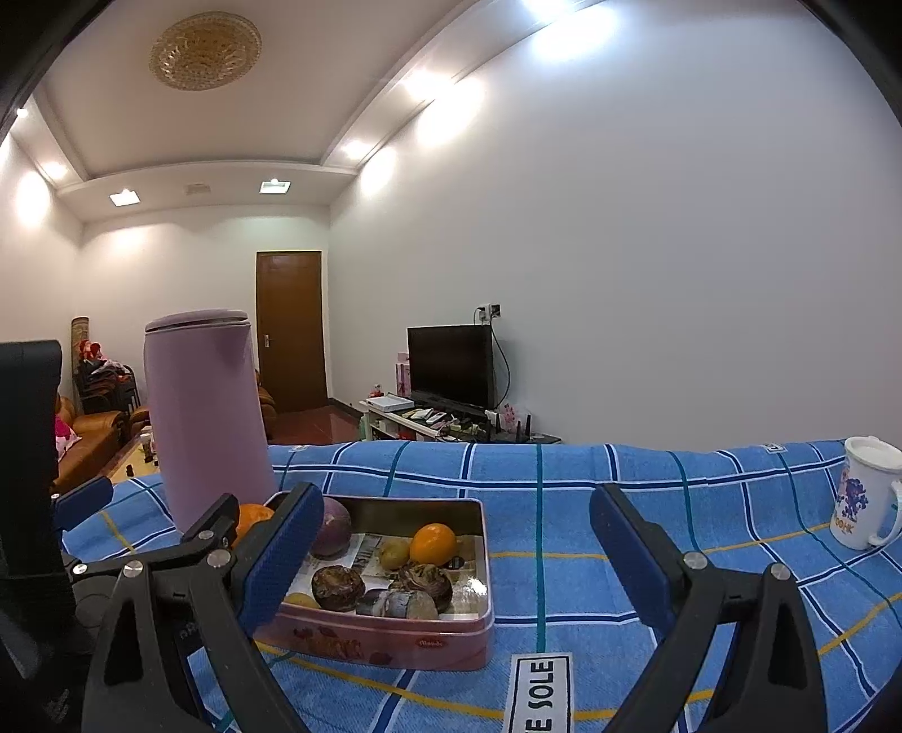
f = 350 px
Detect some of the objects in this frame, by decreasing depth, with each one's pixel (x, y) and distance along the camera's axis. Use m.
brown wooden door: [290, 329], 4.007 m
white tv stand: [385, 424], 2.323 m
black television: [451, 367], 2.021 m
purple round fruit: [333, 538], 0.264 m
orange fruit: [436, 544], 0.261 m
pink cylindrical container: [208, 428], 0.259 m
dark brown dried fruit: [427, 578], 0.216 m
dark brown dried fruit: [337, 588], 0.210 m
pink metal tin box: [460, 639], 0.151 m

